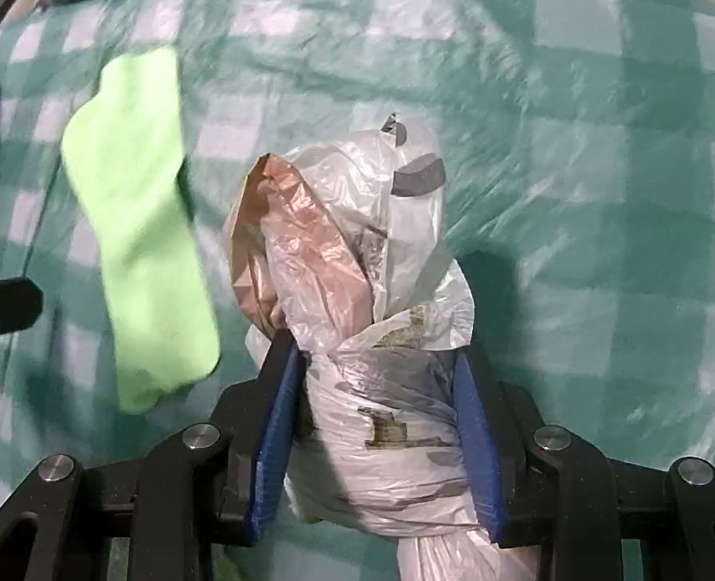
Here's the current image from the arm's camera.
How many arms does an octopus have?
An octopus has eight arms.

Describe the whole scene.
A black gripper with blue pads is holding a crumpled, whitish plastic bag with dark markings and a brownish-pink part at the top. To its left lies a flat, bright lime green item that looks like a sock. Everything rests on a shiny green and white checked covering.

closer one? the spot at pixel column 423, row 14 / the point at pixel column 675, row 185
point at pixel column 675, row 185

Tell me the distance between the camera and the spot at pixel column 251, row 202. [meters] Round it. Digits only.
0.12

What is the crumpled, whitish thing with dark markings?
It is a bunched-up plastic bag.

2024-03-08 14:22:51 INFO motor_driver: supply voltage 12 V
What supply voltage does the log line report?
12 V

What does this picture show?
It shows a gripper closing on a bunched-up plastic bag over a green checked covering, with a lime green item lying beside it.

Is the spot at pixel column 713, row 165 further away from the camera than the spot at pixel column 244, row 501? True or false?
True.

